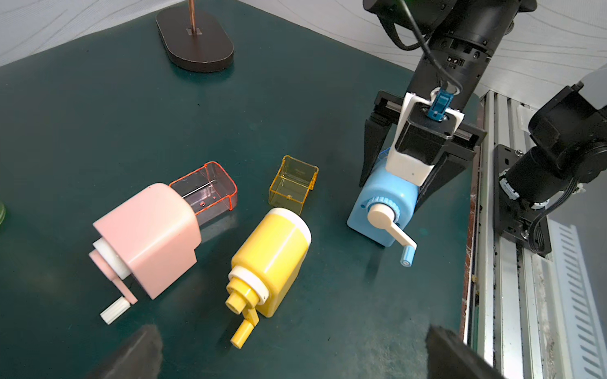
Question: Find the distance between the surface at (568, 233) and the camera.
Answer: around 400 millimetres

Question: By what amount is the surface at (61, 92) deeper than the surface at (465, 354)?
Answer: around 313 millimetres

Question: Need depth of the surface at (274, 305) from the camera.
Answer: around 235 millimetres

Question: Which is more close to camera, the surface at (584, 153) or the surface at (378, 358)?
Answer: the surface at (378, 358)

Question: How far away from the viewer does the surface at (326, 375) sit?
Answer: around 239 millimetres

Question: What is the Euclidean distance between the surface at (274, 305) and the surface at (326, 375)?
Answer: around 74 millimetres

